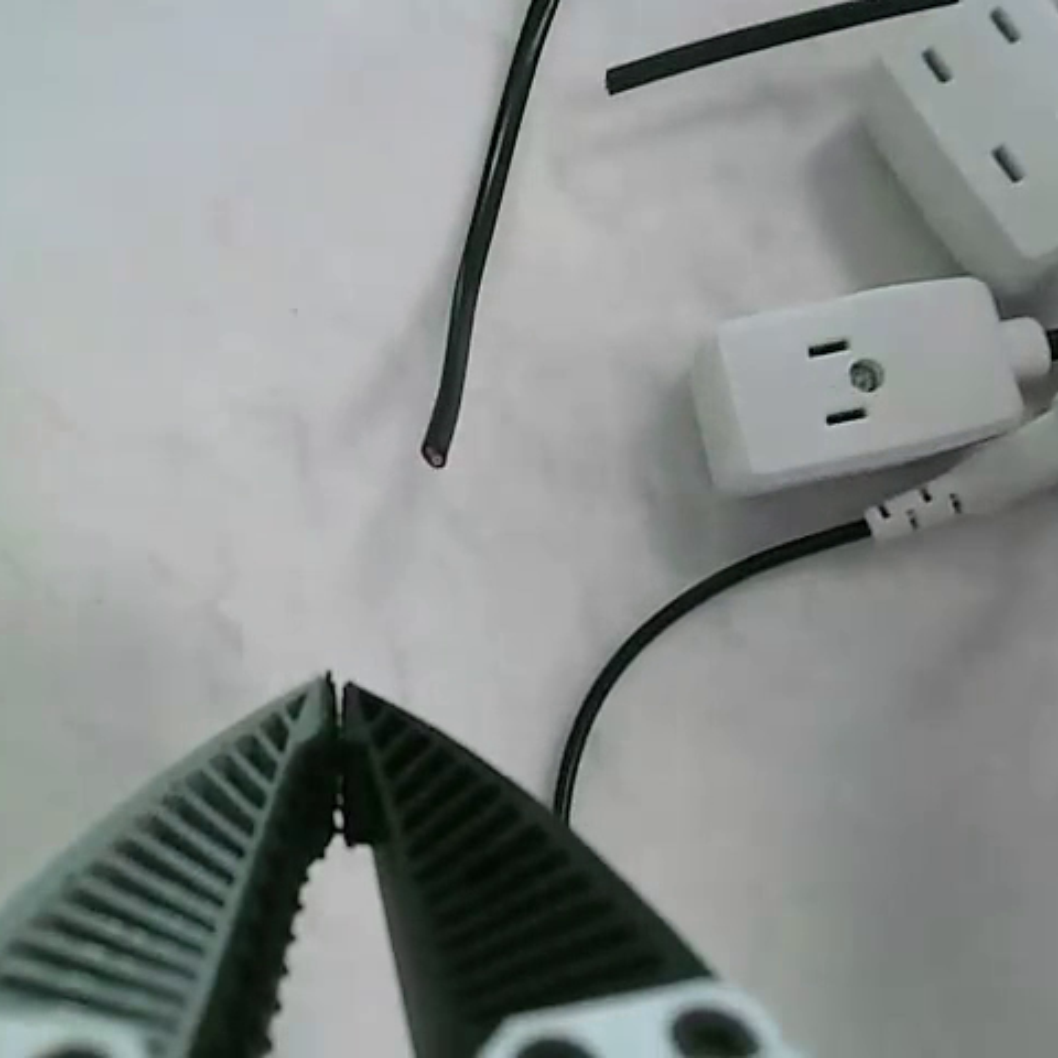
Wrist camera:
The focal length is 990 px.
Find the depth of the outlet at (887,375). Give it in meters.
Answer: ~0.167 meters.
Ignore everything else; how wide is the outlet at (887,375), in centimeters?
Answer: ~2.9 centimeters.
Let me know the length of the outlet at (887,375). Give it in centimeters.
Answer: ~5.8 centimeters.
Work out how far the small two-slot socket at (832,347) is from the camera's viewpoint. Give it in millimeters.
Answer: ~169 millimeters.
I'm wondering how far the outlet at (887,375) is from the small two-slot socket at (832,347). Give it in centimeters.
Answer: ~1.0 centimeters.
